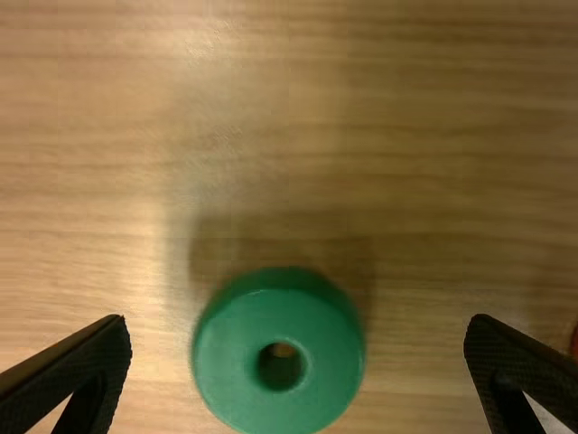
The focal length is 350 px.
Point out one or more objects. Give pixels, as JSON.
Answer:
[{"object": "dark green ring", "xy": [279, 405]}]

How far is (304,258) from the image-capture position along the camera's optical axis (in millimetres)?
123

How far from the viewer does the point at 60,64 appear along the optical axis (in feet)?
0.36

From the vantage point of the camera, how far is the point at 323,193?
119 millimetres

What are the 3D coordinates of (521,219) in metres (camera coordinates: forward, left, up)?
(0.121, -0.079, -0.001)

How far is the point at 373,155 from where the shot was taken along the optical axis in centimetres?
11.6

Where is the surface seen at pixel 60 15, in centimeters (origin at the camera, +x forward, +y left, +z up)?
(10.7, 7.1, 6.1)

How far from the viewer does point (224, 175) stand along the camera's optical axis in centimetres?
11.7

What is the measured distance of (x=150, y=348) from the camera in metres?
0.13

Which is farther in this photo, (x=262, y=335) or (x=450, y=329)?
(x=450, y=329)

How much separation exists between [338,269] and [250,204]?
3.8 centimetres

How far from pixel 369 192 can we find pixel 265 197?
3.5cm

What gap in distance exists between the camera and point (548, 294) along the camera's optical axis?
0.13 m

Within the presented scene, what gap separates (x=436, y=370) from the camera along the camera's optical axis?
13.2 centimetres

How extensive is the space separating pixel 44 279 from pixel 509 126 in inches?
6.58

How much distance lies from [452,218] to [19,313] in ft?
0.52
